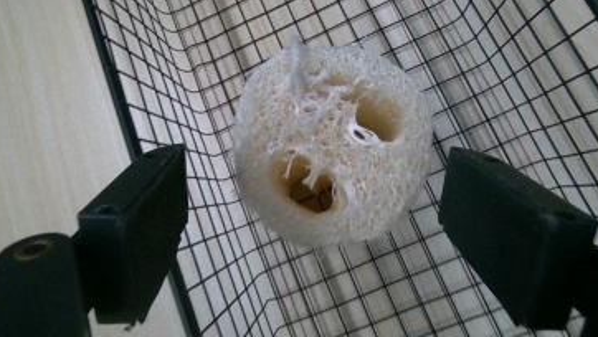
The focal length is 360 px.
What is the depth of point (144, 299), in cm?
7.0
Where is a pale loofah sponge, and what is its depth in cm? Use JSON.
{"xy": [334, 132], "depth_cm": 10.6}
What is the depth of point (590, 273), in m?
0.061
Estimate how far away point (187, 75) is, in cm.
20.8
